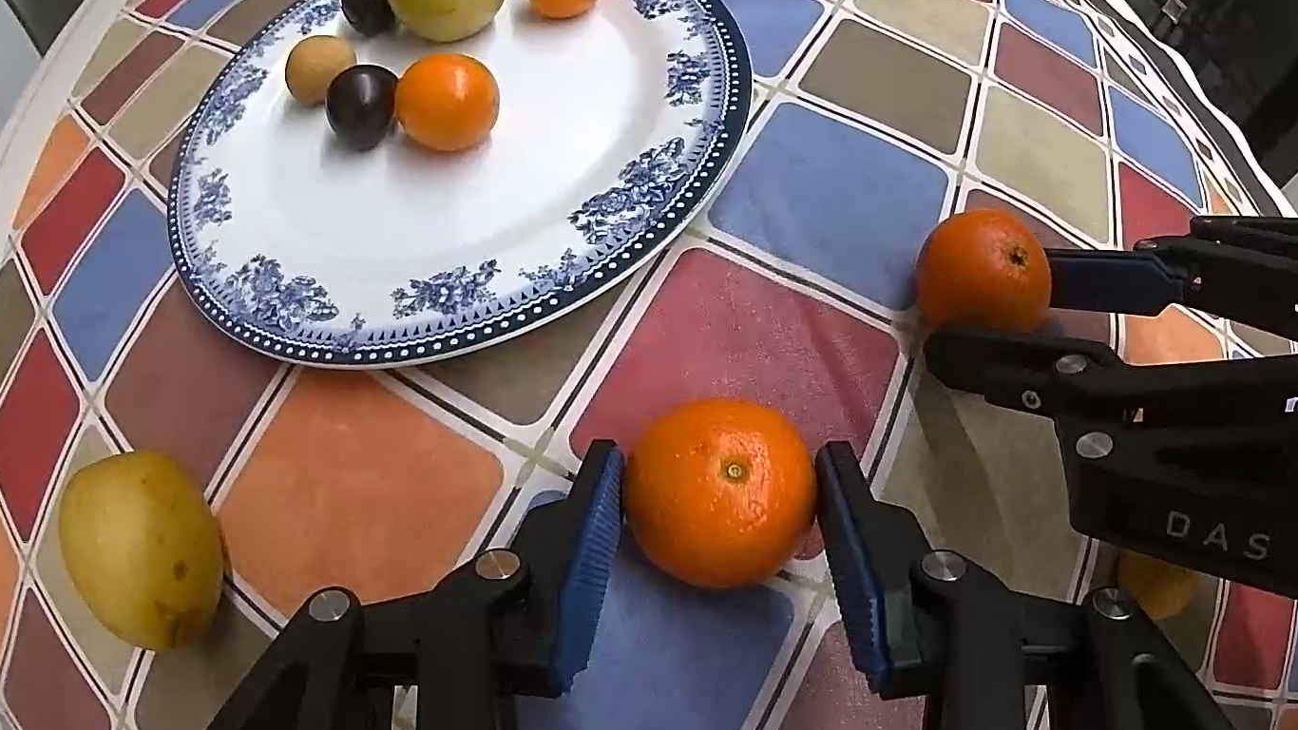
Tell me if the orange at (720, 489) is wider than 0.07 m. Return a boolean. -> false
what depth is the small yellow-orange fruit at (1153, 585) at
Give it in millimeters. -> approximately 115 mm
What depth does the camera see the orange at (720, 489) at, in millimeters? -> approximately 102 mm
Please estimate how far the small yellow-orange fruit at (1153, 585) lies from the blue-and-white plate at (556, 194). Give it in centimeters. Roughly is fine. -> approximately 20 cm
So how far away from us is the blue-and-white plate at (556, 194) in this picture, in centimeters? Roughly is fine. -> approximately 16 cm
